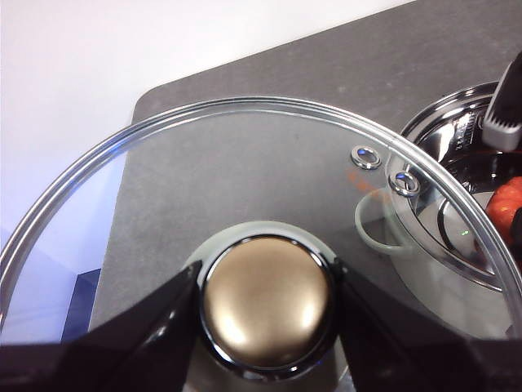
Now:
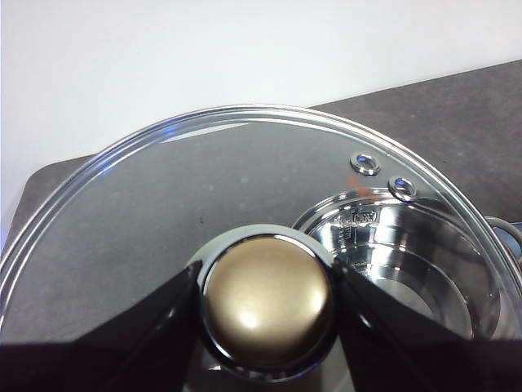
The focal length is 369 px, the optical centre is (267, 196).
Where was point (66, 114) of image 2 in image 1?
[163, 34]
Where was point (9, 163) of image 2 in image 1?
[120, 89]
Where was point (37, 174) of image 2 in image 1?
[146, 96]
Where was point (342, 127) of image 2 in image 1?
moved
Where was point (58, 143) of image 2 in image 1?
[159, 65]
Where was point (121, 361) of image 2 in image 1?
on the gripper
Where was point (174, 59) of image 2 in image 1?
out of view
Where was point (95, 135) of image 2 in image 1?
[191, 55]
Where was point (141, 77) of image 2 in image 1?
out of view
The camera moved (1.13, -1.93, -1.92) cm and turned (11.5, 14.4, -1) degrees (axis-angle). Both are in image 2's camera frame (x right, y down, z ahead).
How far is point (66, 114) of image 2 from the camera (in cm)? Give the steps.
Same point in image 1: (163, 34)
Lens distortion: small
Without the rotation = (163, 34) rotated by (-11.5, -14.4, 1) degrees = (67, 102)
Shift in y = 102 - 114 = -12 px
Pixels from centre = 102 - 196 = -94 px
Depth = (focal length · move down - pixels from centre · move ahead) / shift = (369 · (-1.93) - (-94) · (-1.92)) / (-12) = (-712.17 - 180.48) / (-12) = -892.65 / (-12) = 74.4 cm
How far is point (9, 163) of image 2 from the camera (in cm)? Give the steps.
Same point in image 1: (120, 89)
Lens distortion: small
Without the rotation = (120, 89) rotated by (-11.5, -14.4, 1) degrees = (8, 153)
Shift in y = 153 - 163 = -10 px
Pixels from centre = 153 - 196 = -43 px
Depth = (focal length · move down - pixels from centre · move ahead) / shift = (369 · (-1.93) - (-43) · (-1.92)) / (-10) = (-712.17 - 82.56) / (-10) = -794.73 / (-10) = 79.5 cm
